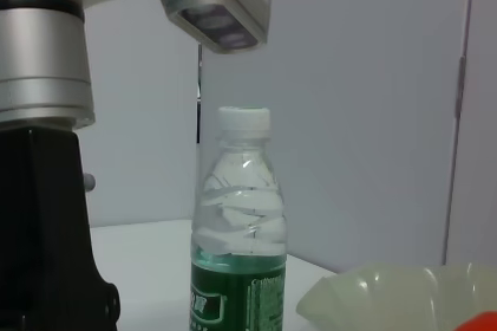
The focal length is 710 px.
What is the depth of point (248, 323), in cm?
42.7
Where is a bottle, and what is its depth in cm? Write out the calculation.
Position in the image: (237, 224)
Opposite edges: (191, 251), (284, 254)
Apparent size = sqrt((284 - 191)^2 + (254 - 251)^2) = 93 px
Actual size: about 5.6 cm
Depth = focal length * actual size / apparent size = 710 * 5.6 / 93 = 42.8 cm
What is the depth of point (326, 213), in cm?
72.4
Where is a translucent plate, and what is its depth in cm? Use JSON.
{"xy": [383, 315], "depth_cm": 51.2}
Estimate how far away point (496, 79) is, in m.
0.54
